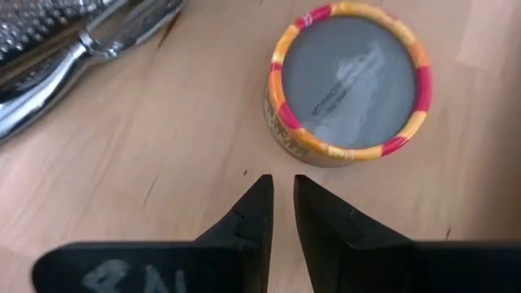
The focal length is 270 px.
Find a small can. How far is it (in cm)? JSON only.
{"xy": [348, 101], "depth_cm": 10.2}
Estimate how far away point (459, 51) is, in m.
0.139
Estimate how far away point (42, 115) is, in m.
0.125
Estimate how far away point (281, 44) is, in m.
0.101
